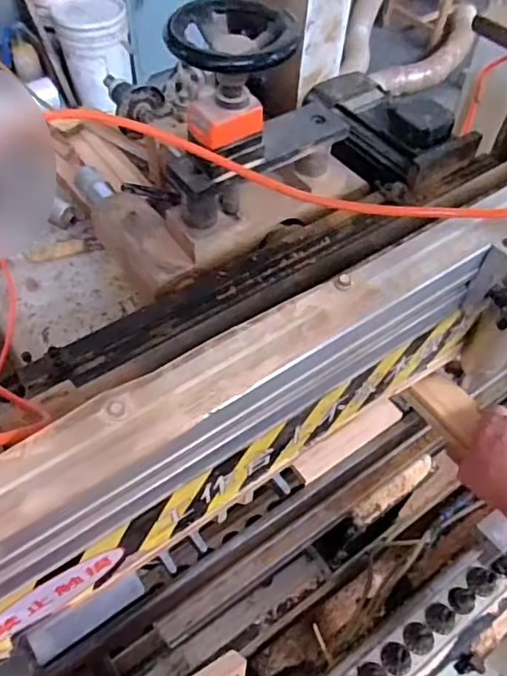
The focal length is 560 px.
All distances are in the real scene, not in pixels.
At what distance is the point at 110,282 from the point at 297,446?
0.471 meters

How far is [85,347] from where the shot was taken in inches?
22.34

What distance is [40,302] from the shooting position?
80.0 centimetres

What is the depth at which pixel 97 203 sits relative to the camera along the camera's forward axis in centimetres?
74.1

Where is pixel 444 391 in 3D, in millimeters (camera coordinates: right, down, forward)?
(192, 54, 568)

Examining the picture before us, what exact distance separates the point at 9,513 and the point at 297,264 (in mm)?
457

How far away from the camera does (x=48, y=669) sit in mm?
437

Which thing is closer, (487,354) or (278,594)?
(487,354)

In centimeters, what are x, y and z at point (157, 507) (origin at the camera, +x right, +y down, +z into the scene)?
(-6.4, 11.3, 37.0)

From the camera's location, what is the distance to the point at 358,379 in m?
0.441

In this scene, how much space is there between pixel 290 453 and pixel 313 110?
1.387ft

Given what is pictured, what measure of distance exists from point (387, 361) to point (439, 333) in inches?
2.36

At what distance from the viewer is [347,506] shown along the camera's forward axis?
687 millimetres

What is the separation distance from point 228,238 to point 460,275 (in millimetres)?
307

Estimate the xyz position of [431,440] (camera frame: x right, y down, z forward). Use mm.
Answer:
(233, 135, 739)

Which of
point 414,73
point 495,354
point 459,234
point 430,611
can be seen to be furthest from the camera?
point 414,73

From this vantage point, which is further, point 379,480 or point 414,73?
point 414,73

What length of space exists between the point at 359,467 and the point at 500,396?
0.333 meters

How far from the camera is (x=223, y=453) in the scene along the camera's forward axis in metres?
0.376

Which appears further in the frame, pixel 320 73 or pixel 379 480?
pixel 320 73

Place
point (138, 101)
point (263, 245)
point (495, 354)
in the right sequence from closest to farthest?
point (495, 354)
point (263, 245)
point (138, 101)

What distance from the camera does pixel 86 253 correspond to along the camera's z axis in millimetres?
858

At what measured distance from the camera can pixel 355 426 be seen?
56.3cm
